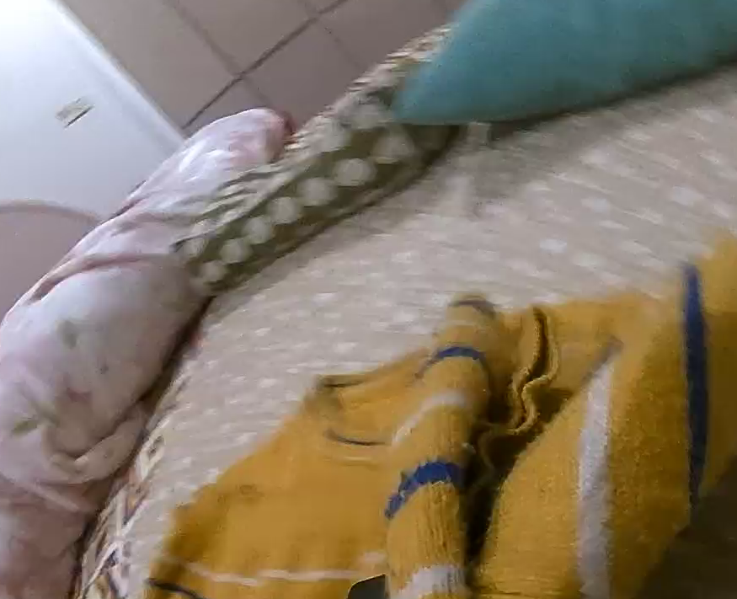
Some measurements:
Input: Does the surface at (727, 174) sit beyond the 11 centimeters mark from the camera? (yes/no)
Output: yes
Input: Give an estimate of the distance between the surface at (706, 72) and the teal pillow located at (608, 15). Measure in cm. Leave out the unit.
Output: 10
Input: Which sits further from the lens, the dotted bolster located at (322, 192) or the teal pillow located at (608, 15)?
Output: dotted bolster
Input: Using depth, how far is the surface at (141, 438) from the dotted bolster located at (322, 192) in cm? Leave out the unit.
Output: 39
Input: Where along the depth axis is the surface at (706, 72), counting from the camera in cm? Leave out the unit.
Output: 35
